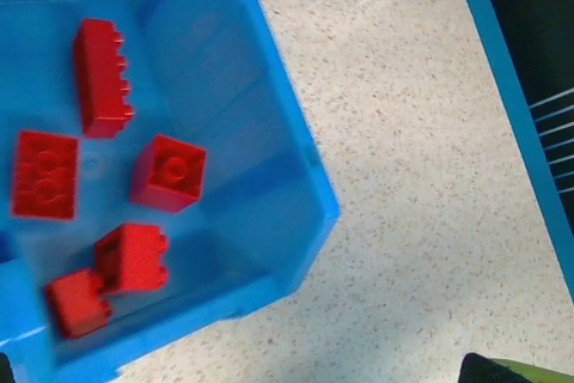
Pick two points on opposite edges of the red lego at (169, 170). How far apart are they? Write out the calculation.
True size ≈ 4.3 cm
Opposite edges: (161, 208), (176, 140)
Apparent size = √((176 - 161)² + (208 - 140)²) = 70 px
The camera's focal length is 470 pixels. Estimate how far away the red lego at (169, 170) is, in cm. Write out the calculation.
Depth = focal length · true size / apparent size = 470 · 4.3 / 70 = 28.9 cm
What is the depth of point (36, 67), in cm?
28.4
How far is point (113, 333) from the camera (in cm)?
23.7
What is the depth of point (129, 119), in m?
0.280
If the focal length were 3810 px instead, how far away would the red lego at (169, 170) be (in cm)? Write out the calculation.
Depth = focal length · true size / apparent size = 3810 · 4.3 / 70 = 234.0 cm
